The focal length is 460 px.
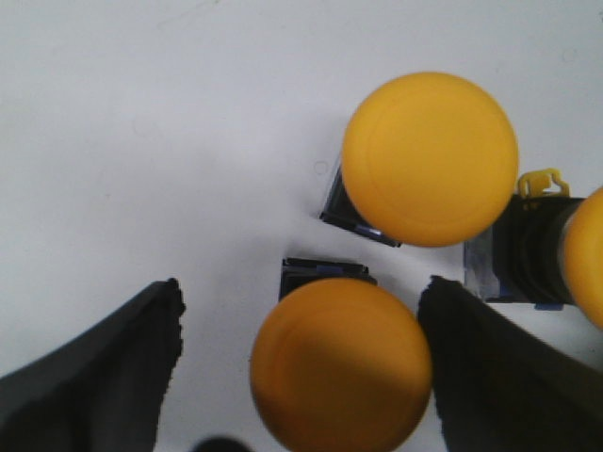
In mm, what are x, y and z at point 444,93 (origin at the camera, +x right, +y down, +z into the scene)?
(31, -24, 101)

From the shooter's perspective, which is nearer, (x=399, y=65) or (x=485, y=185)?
(x=485, y=185)

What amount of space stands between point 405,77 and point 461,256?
94mm

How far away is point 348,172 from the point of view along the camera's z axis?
10.2 cm

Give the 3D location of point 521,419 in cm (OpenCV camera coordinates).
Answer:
(3.6, 3.5, 7.6)

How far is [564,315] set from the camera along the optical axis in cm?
17.6

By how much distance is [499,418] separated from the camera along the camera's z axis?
0.083m

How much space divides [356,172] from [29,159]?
0.437 ft

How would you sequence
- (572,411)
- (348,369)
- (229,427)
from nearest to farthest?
(572,411) → (348,369) → (229,427)

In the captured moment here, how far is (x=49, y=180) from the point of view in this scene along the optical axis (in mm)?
171

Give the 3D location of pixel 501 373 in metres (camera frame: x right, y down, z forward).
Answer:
(0.036, 0.030, 0.083)

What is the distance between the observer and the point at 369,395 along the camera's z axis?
0.096 meters

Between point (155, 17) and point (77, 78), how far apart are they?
3.7cm

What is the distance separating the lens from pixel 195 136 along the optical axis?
0.572ft

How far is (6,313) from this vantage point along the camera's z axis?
16.8 centimetres

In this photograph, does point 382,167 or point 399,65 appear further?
point 399,65

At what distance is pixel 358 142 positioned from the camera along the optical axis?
0.101 m

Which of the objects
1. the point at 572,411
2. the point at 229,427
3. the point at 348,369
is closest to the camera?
the point at 572,411

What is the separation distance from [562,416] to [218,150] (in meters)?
0.138

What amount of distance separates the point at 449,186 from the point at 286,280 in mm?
50

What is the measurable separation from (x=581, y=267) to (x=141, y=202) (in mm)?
140

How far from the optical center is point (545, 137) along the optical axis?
0.179 meters
